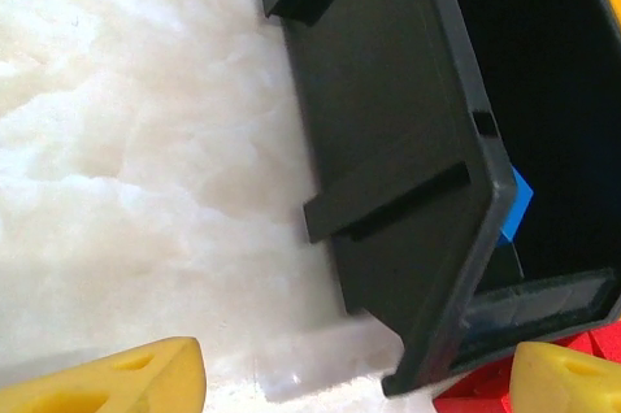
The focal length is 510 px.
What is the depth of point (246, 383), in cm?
14.9
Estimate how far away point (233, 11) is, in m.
0.195
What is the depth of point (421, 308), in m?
0.127
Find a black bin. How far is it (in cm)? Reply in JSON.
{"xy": [459, 48], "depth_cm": 12.0}
